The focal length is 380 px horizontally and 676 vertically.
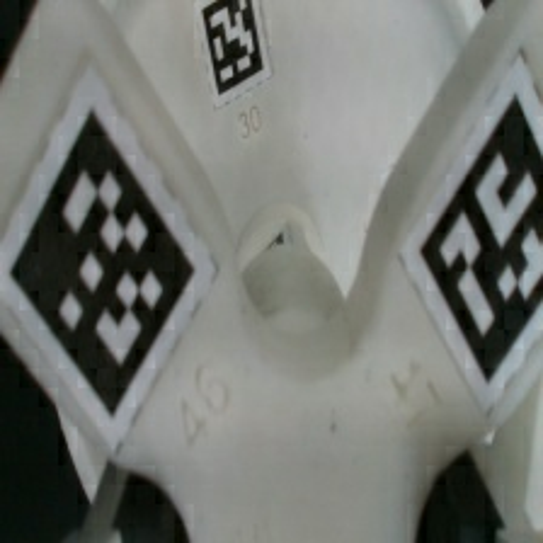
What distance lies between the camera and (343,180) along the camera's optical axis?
169 millimetres

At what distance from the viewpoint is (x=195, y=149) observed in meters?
0.17

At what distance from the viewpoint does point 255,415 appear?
61mm

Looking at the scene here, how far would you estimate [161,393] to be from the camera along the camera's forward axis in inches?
2.34

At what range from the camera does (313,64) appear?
16.3 centimetres

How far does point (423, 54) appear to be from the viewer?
162 mm

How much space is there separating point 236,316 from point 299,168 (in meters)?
0.11

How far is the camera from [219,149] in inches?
6.59

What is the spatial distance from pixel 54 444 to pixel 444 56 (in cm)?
20.7

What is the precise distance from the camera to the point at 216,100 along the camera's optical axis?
0.540ft

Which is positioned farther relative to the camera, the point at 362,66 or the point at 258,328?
the point at 362,66

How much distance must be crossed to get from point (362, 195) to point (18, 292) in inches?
5.45

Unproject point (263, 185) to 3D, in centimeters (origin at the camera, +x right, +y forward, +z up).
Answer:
(-0.6, 17.0, 2.0)

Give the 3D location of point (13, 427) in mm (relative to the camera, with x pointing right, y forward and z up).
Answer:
(-128, 188, -44)

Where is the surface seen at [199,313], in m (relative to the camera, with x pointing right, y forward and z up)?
(-0.012, 0.060, -0.004)

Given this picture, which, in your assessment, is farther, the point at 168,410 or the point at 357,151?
the point at 357,151

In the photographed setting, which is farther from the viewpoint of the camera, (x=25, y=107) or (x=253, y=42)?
(x=253, y=42)

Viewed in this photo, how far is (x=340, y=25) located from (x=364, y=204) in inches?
1.75

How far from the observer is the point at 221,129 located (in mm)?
166
